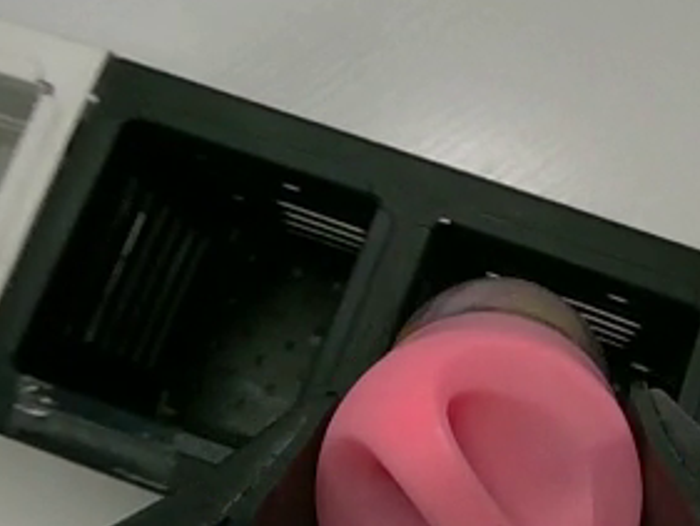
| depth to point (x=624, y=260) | 24.7 cm |
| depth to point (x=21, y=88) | 29.7 cm |
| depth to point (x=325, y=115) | 41.5 cm |
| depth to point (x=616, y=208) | 38.6 cm |
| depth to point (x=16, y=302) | 27.4 cm |
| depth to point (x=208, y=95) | 27.8 cm |
